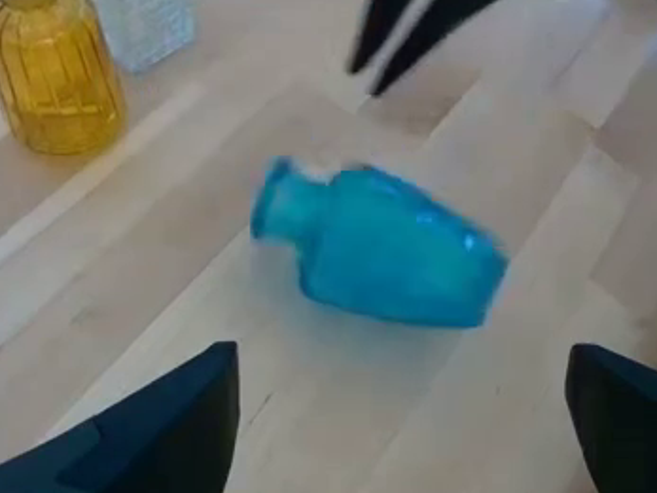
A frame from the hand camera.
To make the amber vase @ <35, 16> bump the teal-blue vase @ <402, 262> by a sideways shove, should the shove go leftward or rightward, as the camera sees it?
Rightward
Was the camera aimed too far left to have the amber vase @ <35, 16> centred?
No
